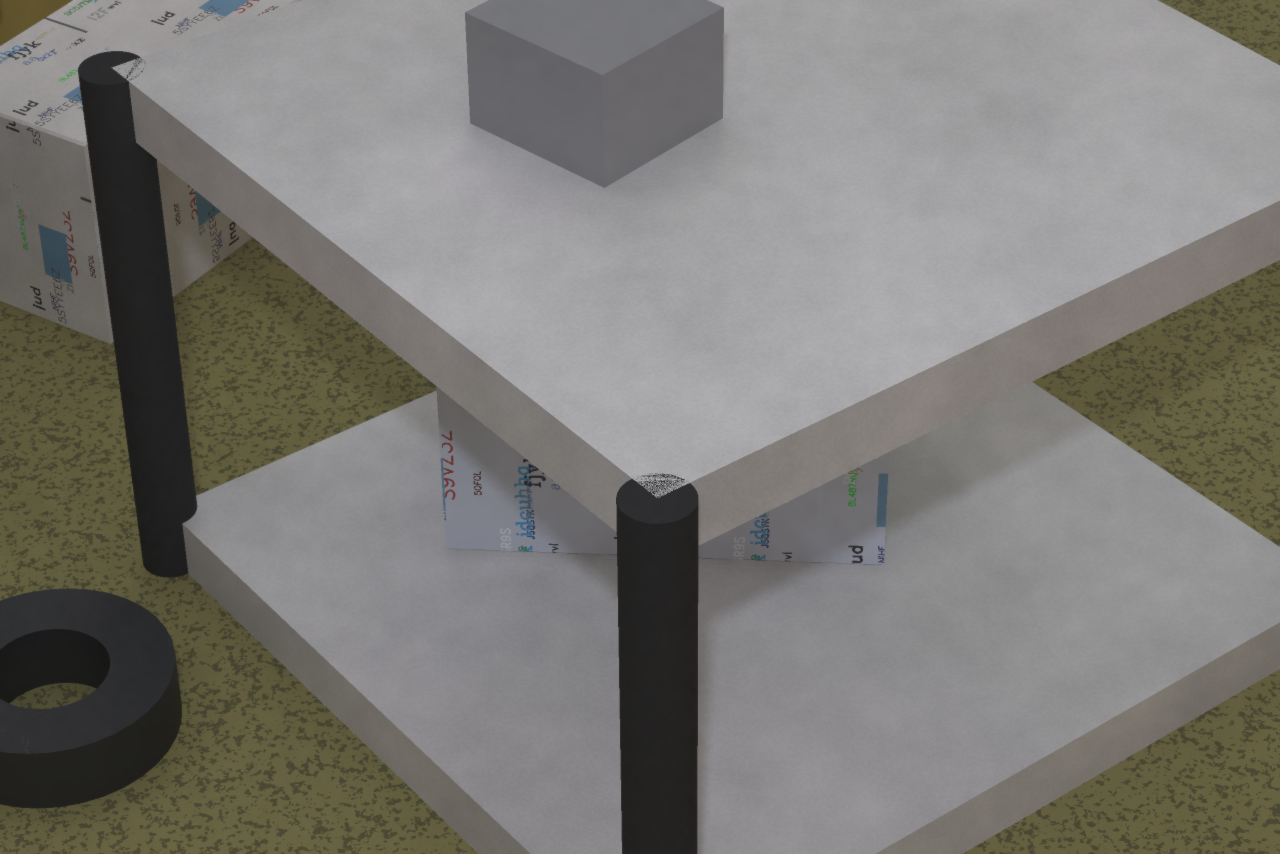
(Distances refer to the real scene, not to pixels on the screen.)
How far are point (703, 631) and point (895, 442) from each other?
0.513ft

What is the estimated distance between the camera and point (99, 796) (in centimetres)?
80.7

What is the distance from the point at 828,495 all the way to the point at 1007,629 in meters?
0.06

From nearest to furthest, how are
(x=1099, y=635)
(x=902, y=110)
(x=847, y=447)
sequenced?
(x=847, y=447)
(x=902, y=110)
(x=1099, y=635)

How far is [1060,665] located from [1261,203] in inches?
5.76

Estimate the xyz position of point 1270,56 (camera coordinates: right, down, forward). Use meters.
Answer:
(0.223, -0.131, 1.109)

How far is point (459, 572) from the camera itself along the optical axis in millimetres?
852

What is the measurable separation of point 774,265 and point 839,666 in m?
0.14

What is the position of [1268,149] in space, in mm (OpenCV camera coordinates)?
(152, -67, 755)

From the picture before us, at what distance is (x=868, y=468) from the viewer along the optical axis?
2.733 feet

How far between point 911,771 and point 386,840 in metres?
0.13

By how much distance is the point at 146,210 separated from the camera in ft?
2.66

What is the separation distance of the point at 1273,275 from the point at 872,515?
221 millimetres

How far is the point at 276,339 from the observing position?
0.97m

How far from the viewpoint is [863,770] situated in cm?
78.7

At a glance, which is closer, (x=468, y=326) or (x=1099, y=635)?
(x=468, y=326)

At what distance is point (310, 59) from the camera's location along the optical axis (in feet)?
2.61

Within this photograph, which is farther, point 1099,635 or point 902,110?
point 1099,635

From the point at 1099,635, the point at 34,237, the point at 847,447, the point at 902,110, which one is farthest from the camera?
the point at 34,237

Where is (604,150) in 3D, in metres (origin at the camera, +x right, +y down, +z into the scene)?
(-0.008, -0.065, 0.738)

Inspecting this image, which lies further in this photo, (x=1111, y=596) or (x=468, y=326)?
(x=1111, y=596)

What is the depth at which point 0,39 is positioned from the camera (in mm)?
1120

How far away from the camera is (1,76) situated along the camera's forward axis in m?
0.96
